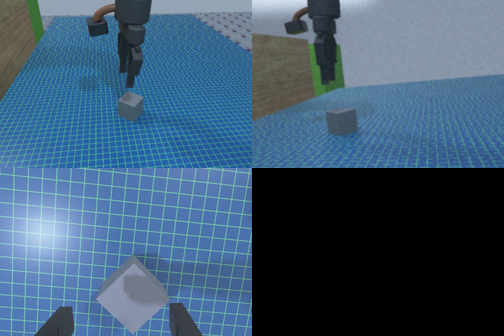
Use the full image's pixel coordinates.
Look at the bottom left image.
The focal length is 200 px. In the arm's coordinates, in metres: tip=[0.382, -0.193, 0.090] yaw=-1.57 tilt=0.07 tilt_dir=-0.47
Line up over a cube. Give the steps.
Cube: pixel (132, 295)
Going straight down, the gripper lands at: (123, 282)
Error right in the image ≈ 0.007 m
Error up in the image ≈ -0.011 m
Image right, in the arm's axes = (cos(yaw), sin(yaw)) = (cos(-1.57), sin(-1.57)) = (0.001, -1.000)
Image up, in the arm's axes = (-sin(yaw), cos(yaw)) = (1.000, 0.001)
Move = error right × image right + error up × image up = 0.007 × (0.001, -1.000) + (-0.011) × (1.000, 0.001) = (-0.011, -0.007) m
New position = tip + move = (0.382, -0.193) + (-0.011, -0.007) = (0.371, -0.200) m
Length of the move = √((-0.011)² + (-0.007)²) = 0.013 m
Lined up to begin with (within 0.02 m)? 0.013 < 0.02, so yes
